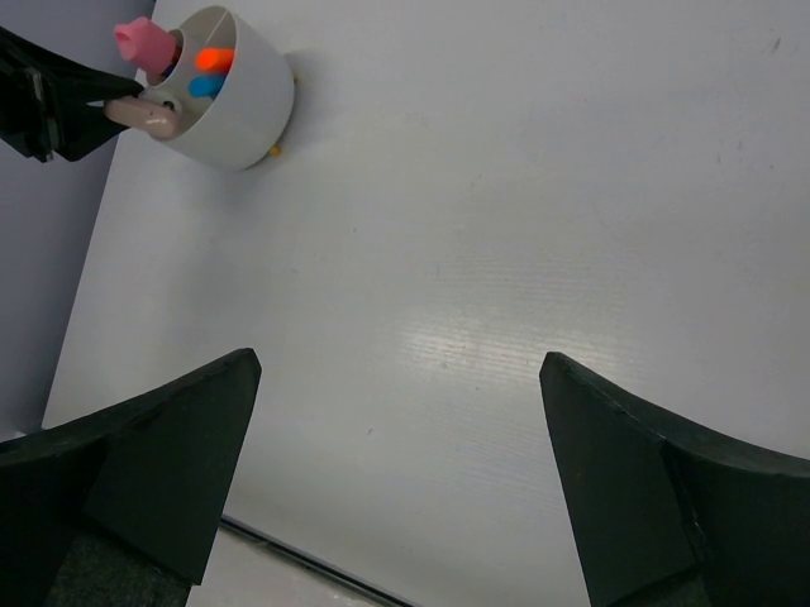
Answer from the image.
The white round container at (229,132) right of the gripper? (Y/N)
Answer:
N
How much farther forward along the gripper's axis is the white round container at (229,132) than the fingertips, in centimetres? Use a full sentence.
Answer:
The along-axis distance from the fingertips to the white round container at (229,132) works out to 34.8 cm.
